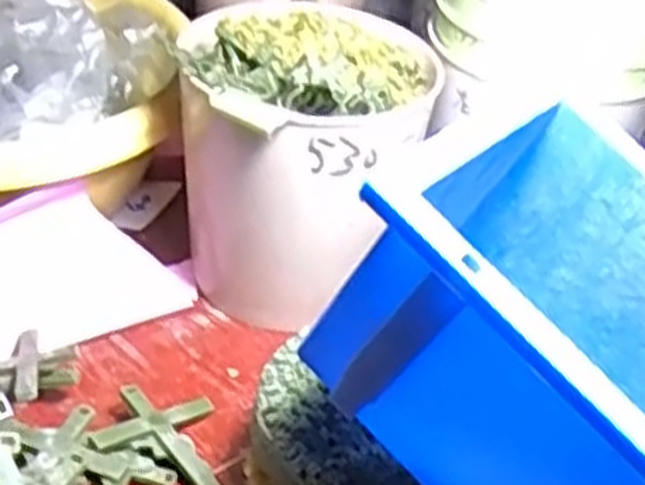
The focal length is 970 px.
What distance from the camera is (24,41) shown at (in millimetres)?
476

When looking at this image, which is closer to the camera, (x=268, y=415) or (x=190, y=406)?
(x=268, y=415)

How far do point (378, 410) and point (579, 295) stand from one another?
0.348 feet

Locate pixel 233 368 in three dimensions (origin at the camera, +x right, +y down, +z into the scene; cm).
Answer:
(-4.0, 5.7, 43.6)

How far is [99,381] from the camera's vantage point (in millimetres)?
425

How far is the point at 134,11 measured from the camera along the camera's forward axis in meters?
0.530

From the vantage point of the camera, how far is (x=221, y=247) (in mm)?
447

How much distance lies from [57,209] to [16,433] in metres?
0.126

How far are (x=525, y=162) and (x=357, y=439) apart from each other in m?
0.115

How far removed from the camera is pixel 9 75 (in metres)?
0.478

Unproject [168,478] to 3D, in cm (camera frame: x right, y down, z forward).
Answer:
(-6.1, 9.3, 37.7)

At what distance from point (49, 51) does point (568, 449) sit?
329 mm

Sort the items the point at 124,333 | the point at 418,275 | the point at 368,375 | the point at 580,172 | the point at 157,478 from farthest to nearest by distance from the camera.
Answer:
the point at 124,333 → the point at 157,478 → the point at 580,172 → the point at 368,375 → the point at 418,275

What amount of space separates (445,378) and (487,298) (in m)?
0.035

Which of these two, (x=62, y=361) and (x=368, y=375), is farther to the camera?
(x=62, y=361)

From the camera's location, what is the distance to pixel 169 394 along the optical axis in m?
0.416

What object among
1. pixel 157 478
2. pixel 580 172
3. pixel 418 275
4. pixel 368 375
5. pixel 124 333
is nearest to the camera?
pixel 418 275

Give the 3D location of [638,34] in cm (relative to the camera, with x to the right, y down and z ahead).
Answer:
(12.7, -8.4, 39.5)

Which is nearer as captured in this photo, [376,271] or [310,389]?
[376,271]

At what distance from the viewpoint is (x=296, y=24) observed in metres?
0.422

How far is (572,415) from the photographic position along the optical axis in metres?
0.244

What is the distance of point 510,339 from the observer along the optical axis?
0.246m
